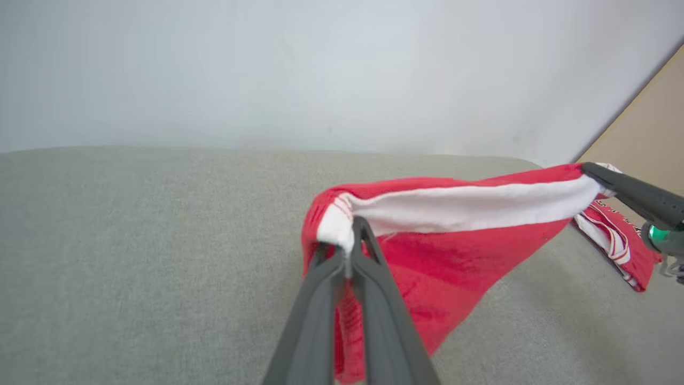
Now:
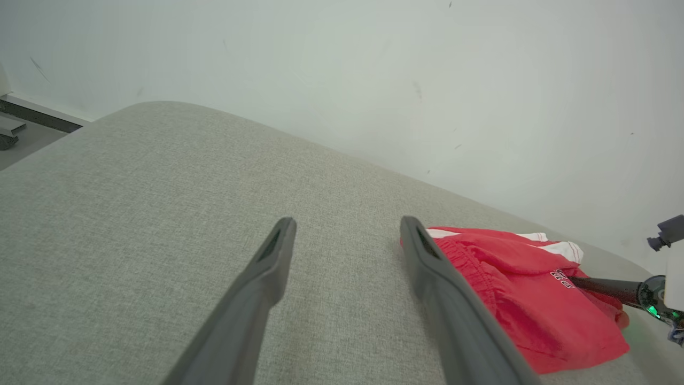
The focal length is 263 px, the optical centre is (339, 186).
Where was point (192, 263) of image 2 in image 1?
[64, 357]
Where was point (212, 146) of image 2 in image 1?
[53, 204]
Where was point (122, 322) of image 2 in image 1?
out of view
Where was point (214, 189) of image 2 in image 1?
[68, 259]
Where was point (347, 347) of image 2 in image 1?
[252, 368]
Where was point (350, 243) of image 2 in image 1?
[240, 259]
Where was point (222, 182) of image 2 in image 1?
[75, 246]
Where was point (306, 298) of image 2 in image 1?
[201, 339]
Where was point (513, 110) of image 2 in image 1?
[389, 48]
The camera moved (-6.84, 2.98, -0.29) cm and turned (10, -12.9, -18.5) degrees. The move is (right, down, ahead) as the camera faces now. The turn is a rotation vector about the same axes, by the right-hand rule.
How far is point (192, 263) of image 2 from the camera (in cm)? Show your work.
Match in image 1: (64, 357)
Lens distortion: too large to triangulate
Depth by eye ≈ 18.6 cm
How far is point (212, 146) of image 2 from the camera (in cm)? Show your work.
Match in image 1: (53, 204)
Lens distortion: too large to triangulate
Depth by eye ≈ 29.8 cm
